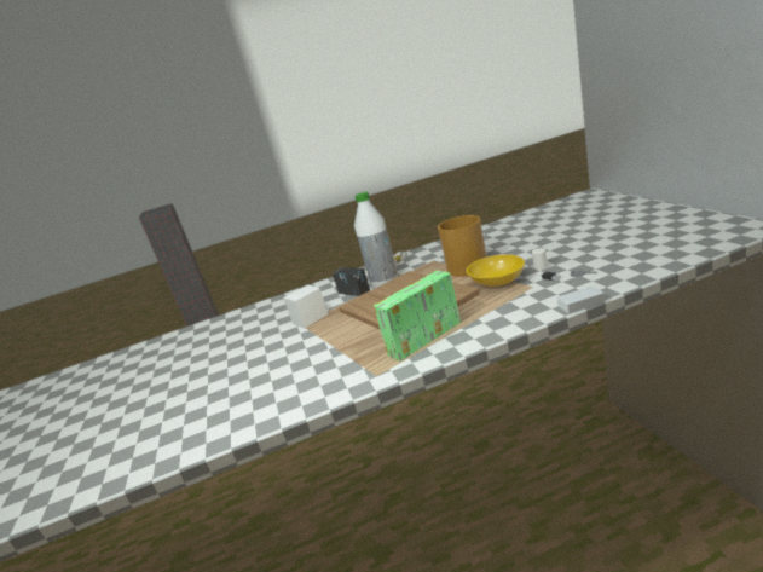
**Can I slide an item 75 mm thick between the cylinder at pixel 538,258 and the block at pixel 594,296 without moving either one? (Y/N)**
Y

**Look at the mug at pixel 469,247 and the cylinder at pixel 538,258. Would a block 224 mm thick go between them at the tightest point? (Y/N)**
N

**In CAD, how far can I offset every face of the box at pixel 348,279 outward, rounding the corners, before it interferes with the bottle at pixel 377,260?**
13 mm

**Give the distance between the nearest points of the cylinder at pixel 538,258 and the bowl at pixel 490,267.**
22 mm

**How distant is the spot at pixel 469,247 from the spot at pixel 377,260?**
198 mm

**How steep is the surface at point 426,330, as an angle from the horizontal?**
90 degrees

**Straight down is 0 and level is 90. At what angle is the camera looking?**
68 degrees

